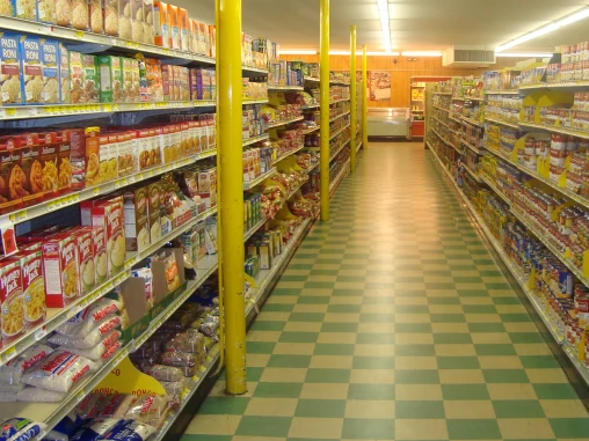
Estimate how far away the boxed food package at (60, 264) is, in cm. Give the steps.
Opposite edges: (57, 233), (63, 307)
Actual size ≈ 29.5 cm
Size in pixels = √((63 − 57)² + (307 − 233)²) = 74 px
Focal length ≈ 590 px
Depth = focal length × actual size / size in pixels = 590 × 29.5 / 74 = 235.2 cm
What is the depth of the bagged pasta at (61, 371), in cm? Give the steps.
Opposite edges: (21, 380), (92, 362)
Actual size ≈ 29.5 cm
Size in pixels = √((92 − 21)² + (380 − 362)²) = 73 px
Depth = focal length × actual size / size in pixels = 590 × 29.5 / 73 = 238.4 cm
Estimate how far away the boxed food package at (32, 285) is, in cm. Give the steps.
Opposite edges: (30, 245), (37, 324)
Actual size ≈ 30.0 cm
Size in pixels = √((37 − 30)² + (324 − 245)²) = 79 px
Depth = focal length × actual size / size in pixels = 590 × 30.0 / 79 = 224.1 cm
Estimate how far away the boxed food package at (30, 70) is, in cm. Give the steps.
Opposite edges: (30, 36), (34, 104)
Actual size ≈ 25.0 cm
Size in pixels = √((34 − 30)² + (104 − 36)²) = 68 px
Depth = focal length × actual size / size in pixels = 590 × 25.0 / 68 = 216.9 cm
